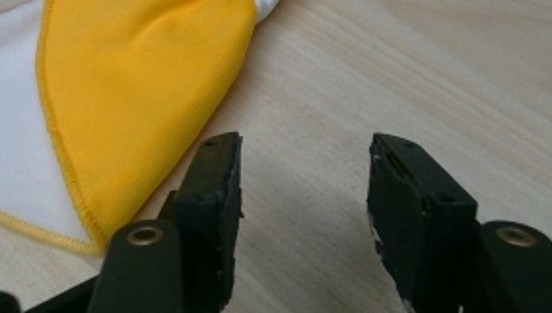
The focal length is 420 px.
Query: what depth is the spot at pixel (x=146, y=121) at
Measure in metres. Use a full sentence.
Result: The distance between the lens and the spot at pixel (x=146, y=121) is 0.126 metres.
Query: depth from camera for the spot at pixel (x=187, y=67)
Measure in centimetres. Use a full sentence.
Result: The spot at pixel (x=187, y=67) lies at roughly 13.2 centimetres from the camera.
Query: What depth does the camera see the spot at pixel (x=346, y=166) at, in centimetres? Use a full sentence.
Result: The distance from the camera to the spot at pixel (x=346, y=166) is 12.5 centimetres.
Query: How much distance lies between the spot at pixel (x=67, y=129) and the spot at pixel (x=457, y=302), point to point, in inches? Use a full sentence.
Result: Taking depth into account, the spot at pixel (x=67, y=129) and the spot at pixel (x=457, y=302) are 4.5 inches apart.
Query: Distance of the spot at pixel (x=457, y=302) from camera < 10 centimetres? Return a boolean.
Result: true
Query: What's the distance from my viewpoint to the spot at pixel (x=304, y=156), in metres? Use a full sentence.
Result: The camera is separated from the spot at pixel (x=304, y=156) by 0.127 metres.
